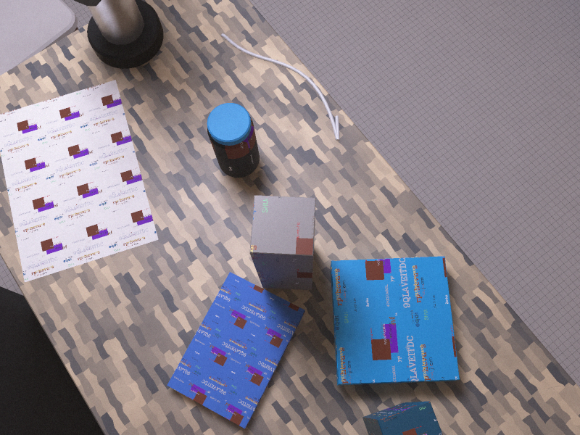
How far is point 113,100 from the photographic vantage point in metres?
0.978

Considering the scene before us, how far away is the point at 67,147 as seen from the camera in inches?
37.54

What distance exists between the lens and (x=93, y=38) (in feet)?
3.202

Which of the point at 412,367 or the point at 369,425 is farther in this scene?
the point at 412,367

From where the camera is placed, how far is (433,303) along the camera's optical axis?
0.823m

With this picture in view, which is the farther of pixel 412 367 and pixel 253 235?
pixel 412 367

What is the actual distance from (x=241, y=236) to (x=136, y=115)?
27.6cm

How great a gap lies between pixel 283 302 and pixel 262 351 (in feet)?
0.248

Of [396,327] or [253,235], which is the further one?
[396,327]

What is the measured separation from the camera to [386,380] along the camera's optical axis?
792mm

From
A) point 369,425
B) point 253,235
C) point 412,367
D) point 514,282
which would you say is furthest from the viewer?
point 514,282

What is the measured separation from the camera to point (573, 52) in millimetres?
1954

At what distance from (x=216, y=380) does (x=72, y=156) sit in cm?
43.2

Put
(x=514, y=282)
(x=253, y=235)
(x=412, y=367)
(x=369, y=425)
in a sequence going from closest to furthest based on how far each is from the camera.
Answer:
(x=253, y=235), (x=369, y=425), (x=412, y=367), (x=514, y=282)

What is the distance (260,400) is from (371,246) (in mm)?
278

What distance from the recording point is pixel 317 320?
855 mm

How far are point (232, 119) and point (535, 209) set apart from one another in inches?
50.63

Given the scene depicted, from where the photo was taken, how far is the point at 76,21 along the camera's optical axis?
1521mm

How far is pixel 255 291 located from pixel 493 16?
1589mm

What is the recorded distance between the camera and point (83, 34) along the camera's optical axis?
40.19 inches

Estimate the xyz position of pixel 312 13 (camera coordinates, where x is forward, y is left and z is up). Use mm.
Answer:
(2033, -77, 710)

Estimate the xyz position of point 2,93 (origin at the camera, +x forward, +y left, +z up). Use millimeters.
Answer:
(989, 486, 209)

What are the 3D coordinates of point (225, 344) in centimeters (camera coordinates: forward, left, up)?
(83.3, 9.1, -18.1)
